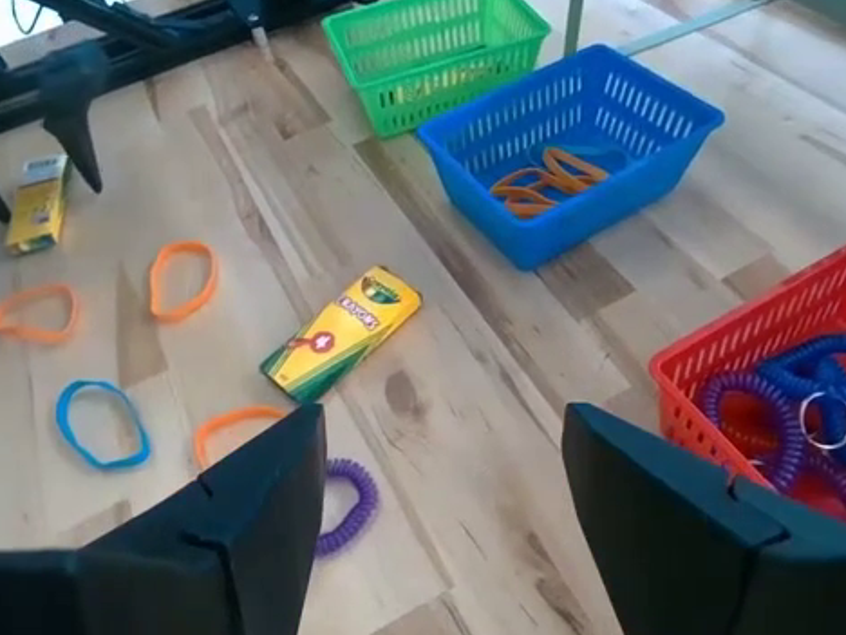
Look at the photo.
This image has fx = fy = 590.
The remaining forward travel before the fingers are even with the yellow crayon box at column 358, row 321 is 9.0 inches.
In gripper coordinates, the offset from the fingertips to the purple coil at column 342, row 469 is 1.6 inches left, 4.7 inches down and 6.2 inches forward.
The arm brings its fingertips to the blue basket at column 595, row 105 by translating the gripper 5.1 inches right, 2.1 inches up and 13.9 inches forward.
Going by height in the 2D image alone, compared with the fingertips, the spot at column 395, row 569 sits lower.
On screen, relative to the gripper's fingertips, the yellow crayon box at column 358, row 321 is higher.
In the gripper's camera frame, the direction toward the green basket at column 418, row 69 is up.
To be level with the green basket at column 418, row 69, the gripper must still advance 14.3 inches.
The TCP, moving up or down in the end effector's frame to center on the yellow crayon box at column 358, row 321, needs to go 2.5 inches down.
